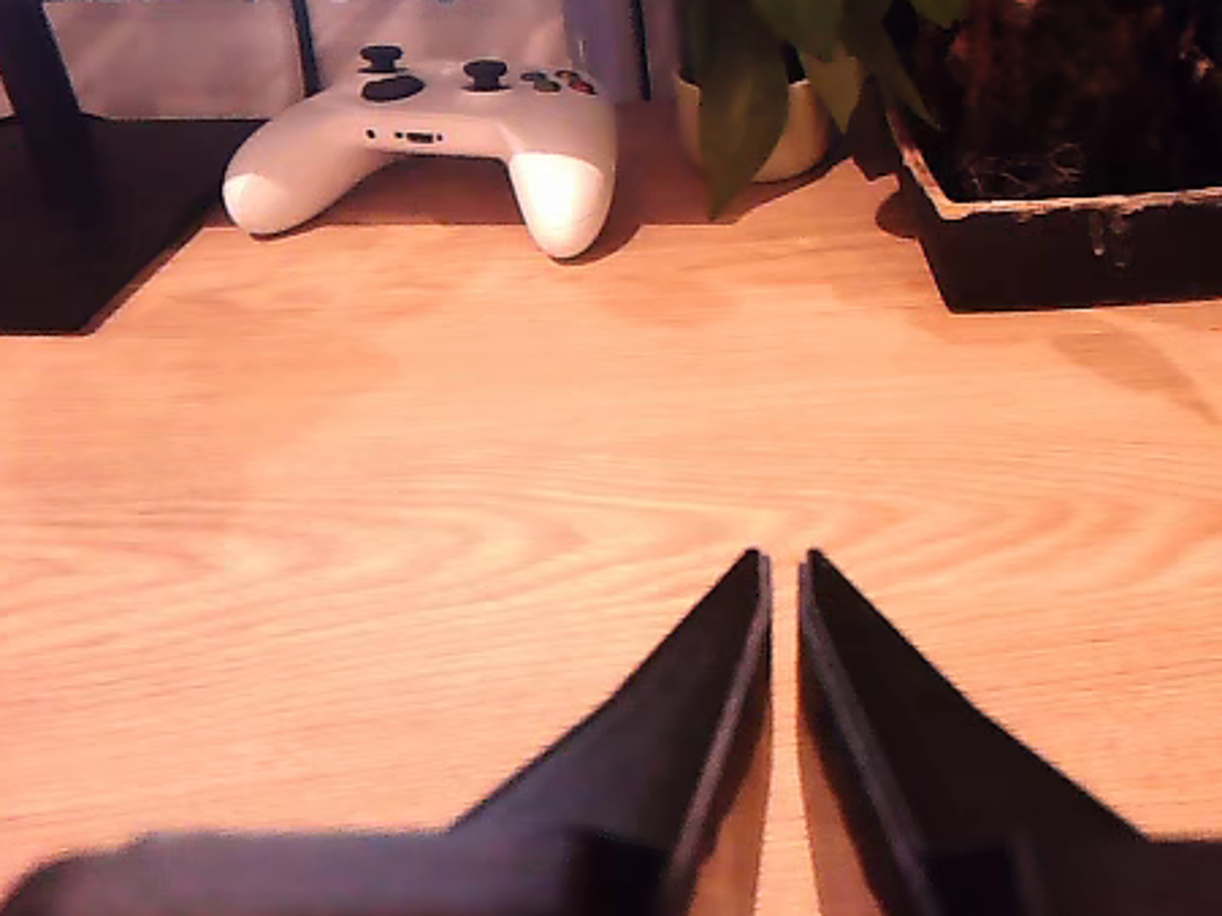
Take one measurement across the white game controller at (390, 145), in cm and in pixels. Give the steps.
Actual size ≈ 15.0 cm
Edge pixels: (254, 135), (613, 164)
Size in pixels = √((613 - 254)² + (164 - 135)²) = 360 px
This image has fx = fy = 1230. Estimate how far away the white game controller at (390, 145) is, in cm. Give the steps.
Distance = focal length · actual size / size in pixels = 1230 · 15.0 / 360 = 51.2 cm
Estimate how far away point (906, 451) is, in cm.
36.1
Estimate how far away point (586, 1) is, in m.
0.58
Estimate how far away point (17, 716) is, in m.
0.29
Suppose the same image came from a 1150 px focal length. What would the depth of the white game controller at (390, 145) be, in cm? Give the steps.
Distance = focal length · actual size / size in pixels = 1150 · 15.0 / 360 = 47.9 cm
